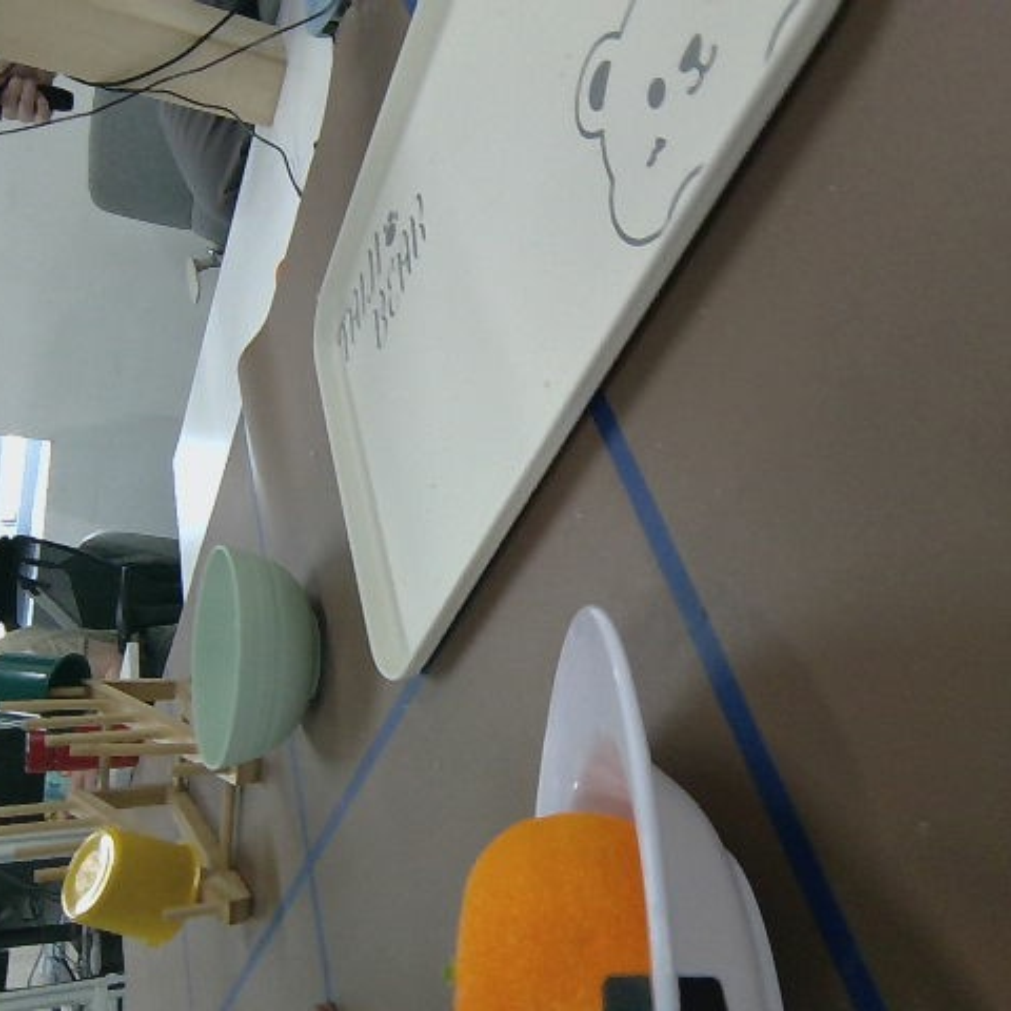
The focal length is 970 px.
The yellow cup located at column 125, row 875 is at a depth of 68 cm.
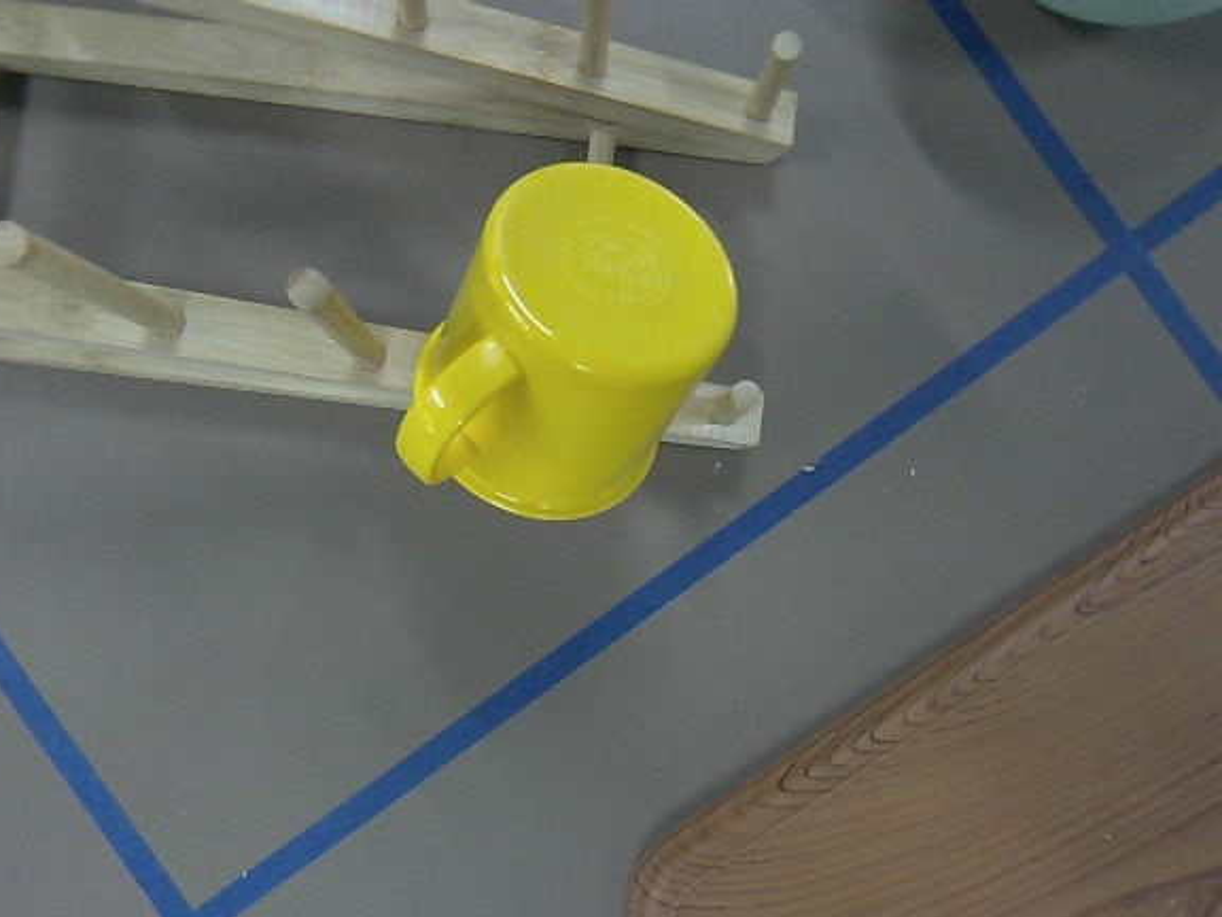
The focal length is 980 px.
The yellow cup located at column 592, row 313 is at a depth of 23 cm.
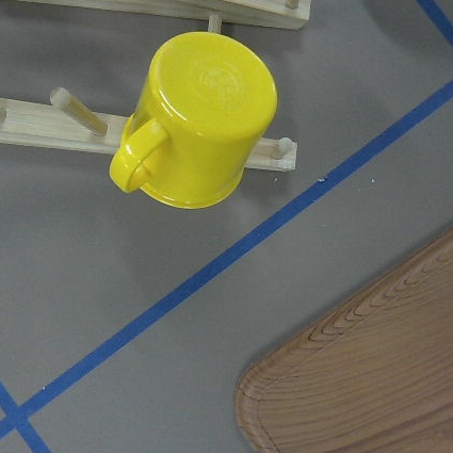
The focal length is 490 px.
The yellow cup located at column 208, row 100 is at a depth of 23 cm.
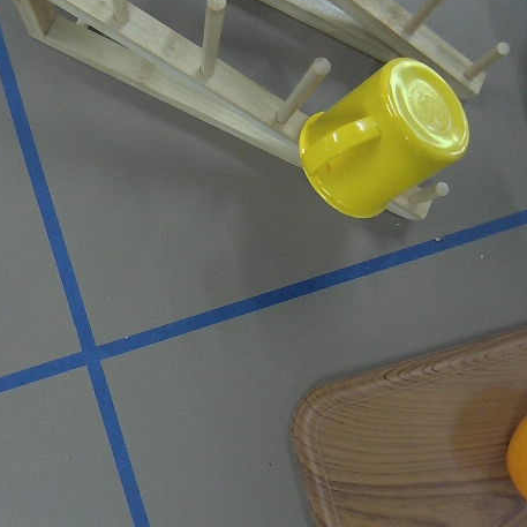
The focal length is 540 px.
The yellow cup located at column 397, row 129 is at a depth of 28 cm.
